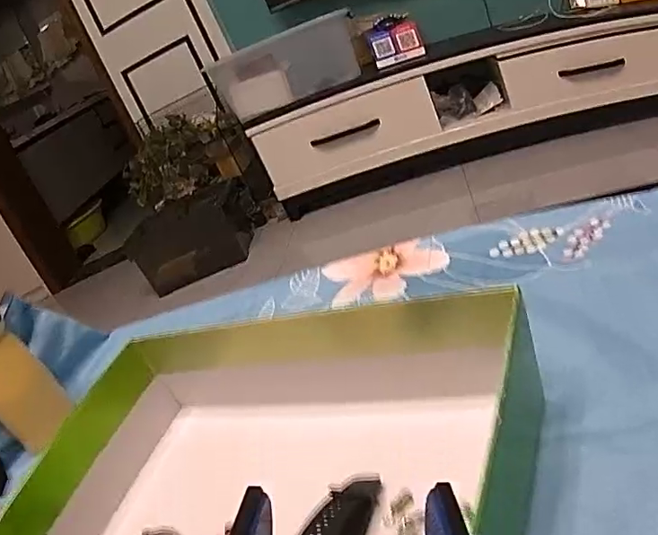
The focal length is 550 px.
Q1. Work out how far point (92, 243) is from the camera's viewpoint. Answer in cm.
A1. roughly 311.5 cm

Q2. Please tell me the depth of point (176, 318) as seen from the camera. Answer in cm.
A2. roughly 54.7 cm

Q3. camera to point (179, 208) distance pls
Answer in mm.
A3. roughly 1874 mm

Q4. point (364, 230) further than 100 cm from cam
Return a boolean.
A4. true

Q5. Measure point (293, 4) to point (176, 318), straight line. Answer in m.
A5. roughly 1.622 m

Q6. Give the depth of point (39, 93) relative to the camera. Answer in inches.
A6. roughly 145.0 in

